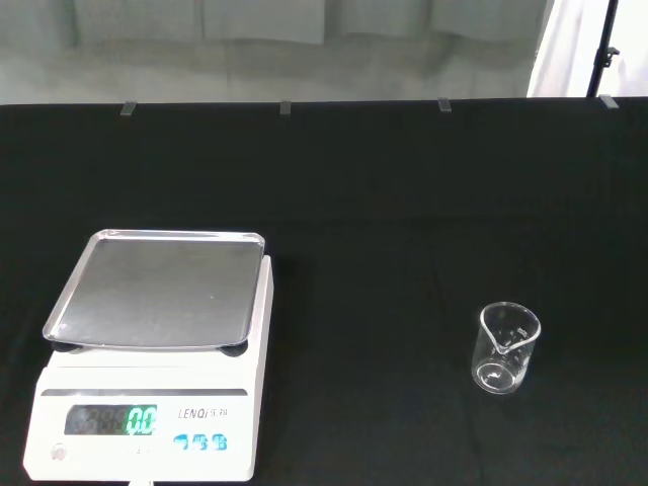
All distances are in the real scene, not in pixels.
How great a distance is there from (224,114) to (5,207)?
360mm

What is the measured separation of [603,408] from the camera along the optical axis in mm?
594

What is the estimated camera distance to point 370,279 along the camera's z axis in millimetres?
726

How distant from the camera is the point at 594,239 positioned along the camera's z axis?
2.575 ft

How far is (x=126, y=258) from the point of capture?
642mm

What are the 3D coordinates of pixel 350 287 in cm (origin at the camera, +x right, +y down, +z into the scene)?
(2.8, 5.0, 71.8)

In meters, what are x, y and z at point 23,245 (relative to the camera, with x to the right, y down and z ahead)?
(-0.371, 0.002, 0.765)

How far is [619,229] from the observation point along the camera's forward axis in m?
0.801

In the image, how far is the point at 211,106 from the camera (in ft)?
3.406

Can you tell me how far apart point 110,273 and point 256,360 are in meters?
0.181

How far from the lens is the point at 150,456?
20.50 inches

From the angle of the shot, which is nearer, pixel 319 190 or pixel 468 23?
pixel 319 190

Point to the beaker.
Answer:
(504, 347)

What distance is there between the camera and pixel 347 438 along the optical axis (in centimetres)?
56.7

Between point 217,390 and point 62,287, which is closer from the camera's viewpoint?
point 217,390

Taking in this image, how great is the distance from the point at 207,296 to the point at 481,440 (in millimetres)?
290

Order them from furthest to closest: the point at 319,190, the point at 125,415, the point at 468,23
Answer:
the point at 468,23 → the point at 319,190 → the point at 125,415

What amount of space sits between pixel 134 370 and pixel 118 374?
0.013 metres
